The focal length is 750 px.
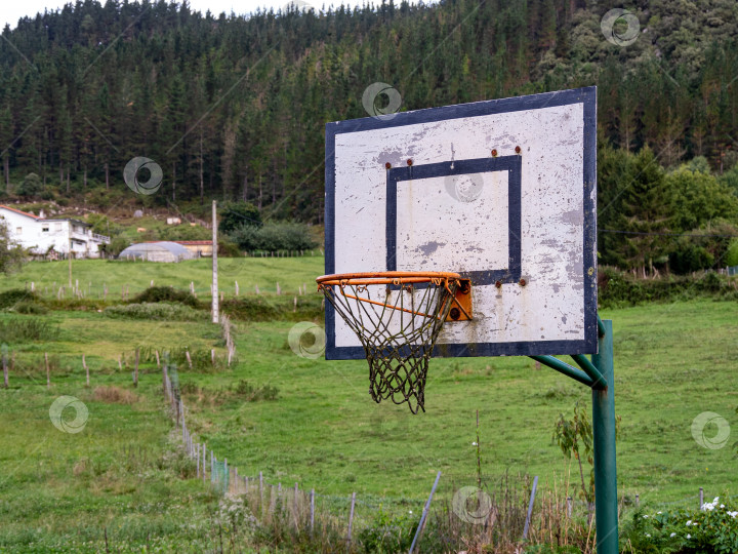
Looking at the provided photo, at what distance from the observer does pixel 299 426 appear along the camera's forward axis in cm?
2226

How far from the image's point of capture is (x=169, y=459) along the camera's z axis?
58.6ft

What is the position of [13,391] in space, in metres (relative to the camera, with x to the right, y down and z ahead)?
(-12.41, 3.99, 26.17)

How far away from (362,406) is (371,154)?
1792 centimetres

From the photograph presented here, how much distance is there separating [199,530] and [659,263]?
142 ft

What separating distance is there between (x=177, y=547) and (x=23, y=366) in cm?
2122

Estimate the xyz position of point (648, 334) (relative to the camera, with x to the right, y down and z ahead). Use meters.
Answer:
(11.82, 2.45, 31.78)

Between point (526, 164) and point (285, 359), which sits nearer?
point (526, 164)

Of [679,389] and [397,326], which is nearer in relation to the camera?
[397,326]

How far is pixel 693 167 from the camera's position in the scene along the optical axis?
70.1 m

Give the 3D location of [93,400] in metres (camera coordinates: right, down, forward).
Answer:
(-9.40, 4.22, 25.57)

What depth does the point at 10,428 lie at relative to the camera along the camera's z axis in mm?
21895

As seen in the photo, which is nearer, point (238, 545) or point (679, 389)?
point (238, 545)

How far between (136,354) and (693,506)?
20.8 meters

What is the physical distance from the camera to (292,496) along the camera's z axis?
12.1m

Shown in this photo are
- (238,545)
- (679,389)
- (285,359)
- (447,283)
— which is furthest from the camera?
(285,359)

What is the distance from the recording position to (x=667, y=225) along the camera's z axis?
49832 mm

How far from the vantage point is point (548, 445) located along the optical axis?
18.4 metres

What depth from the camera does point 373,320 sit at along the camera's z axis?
7172mm

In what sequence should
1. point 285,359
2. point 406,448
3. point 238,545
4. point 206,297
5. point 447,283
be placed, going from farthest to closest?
1. point 206,297
2. point 285,359
3. point 406,448
4. point 238,545
5. point 447,283

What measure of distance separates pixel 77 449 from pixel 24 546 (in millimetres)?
8523

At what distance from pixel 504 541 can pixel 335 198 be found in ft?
15.3

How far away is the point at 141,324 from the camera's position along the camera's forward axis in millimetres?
39295
